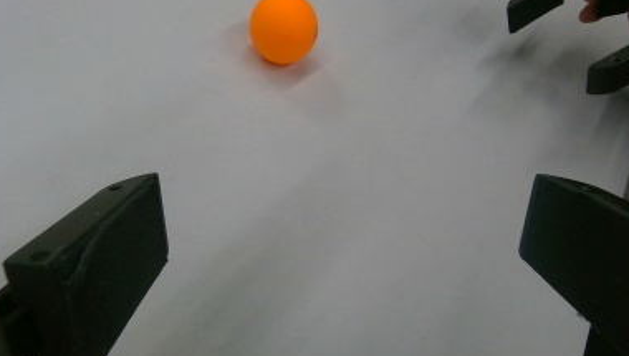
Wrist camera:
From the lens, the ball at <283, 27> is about 197 millimeters away.
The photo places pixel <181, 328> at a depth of 137 millimeters.
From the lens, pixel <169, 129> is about 179 millimeters away.
